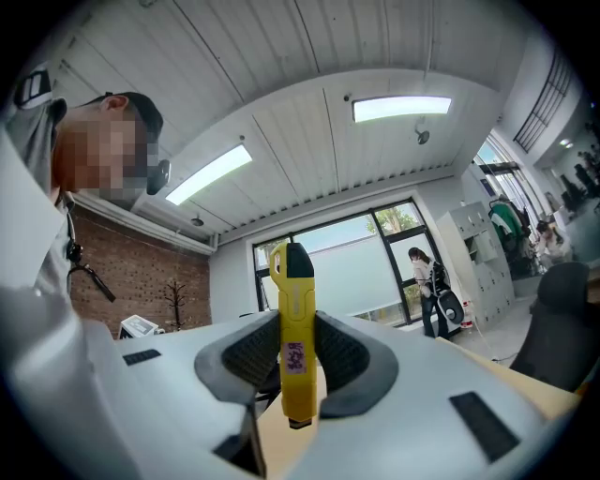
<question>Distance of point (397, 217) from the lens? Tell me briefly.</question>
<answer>Maybe 2.49 m.</answer>
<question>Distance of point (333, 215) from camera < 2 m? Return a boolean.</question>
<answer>False</answer>
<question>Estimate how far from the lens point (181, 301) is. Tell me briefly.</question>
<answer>Estimated at 2.18 m.</answer>
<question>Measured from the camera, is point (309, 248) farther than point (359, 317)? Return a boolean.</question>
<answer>True</answer>
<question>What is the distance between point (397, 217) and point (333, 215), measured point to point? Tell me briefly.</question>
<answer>Around 1.32 m, point to point.</answer>
